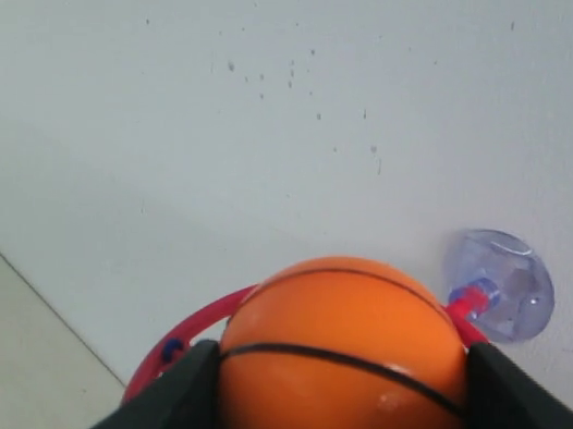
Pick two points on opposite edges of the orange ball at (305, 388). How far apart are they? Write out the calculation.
True size ≈ 4.8 cm
Endpoints: (219, 388), (464, 388)
Apparent size = 464 - 219 = 245 px
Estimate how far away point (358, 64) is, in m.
0.211
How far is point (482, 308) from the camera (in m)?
0.191
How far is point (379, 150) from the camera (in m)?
0.214
